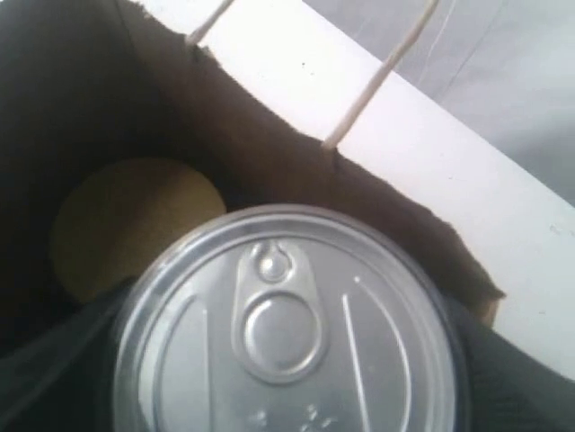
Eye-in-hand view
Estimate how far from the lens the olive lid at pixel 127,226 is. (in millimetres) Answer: 232
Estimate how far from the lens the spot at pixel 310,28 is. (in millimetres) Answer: 540
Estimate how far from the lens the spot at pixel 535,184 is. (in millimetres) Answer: 466
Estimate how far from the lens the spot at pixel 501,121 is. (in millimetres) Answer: 566
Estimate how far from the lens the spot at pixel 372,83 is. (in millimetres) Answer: 509
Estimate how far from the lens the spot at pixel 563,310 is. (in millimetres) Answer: 408
